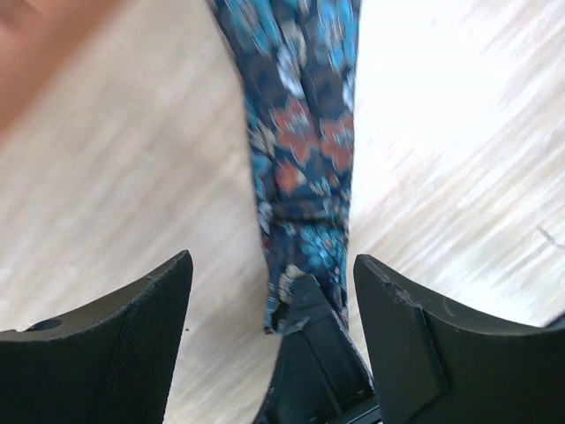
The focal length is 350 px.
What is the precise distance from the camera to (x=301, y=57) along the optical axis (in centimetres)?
20.3

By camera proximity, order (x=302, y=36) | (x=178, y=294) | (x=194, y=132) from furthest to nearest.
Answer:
(x=194, y=132)
(x=302, y=36)
(x=178, y=294)

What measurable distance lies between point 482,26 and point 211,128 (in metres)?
0.18

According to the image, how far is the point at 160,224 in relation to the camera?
0.24 m

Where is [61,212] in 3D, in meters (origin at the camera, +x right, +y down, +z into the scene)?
(-0.155, -0.001, 0.239)

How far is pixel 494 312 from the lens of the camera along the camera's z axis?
0.28 metres

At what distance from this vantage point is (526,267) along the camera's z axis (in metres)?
0.27

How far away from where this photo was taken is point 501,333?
0.06 m

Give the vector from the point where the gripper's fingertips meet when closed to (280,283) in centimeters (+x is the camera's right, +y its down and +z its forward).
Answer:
(0.1, 2.8, 8.3)

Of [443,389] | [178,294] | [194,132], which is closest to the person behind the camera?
[443,389]

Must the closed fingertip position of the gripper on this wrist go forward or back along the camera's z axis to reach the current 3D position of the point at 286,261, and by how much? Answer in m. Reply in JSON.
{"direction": "forward", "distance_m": 0.083}

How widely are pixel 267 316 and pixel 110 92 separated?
178mm

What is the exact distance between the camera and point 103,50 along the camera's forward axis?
8.11 inches

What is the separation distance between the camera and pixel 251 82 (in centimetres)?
20.8

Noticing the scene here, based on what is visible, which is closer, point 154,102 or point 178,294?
point 178,294

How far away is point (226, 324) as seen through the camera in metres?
0.28

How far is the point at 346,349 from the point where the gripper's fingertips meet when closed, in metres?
0.09

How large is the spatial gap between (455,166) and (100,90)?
0.24 meters

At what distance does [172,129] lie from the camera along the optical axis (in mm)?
223

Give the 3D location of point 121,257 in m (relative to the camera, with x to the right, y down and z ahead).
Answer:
(-0.119, 0.032, 0.253)

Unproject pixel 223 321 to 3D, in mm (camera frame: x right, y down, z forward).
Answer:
(-47, 86, 275)

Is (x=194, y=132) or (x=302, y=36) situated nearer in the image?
(x=302, y=36)

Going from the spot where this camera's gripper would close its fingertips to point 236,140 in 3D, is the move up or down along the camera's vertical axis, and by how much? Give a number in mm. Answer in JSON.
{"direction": "up", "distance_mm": 66}

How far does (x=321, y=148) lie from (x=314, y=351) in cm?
12.3

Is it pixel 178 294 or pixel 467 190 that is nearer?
pixel 178 294

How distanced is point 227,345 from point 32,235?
16.7 centimetres

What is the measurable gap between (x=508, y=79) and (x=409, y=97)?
0.06 meters
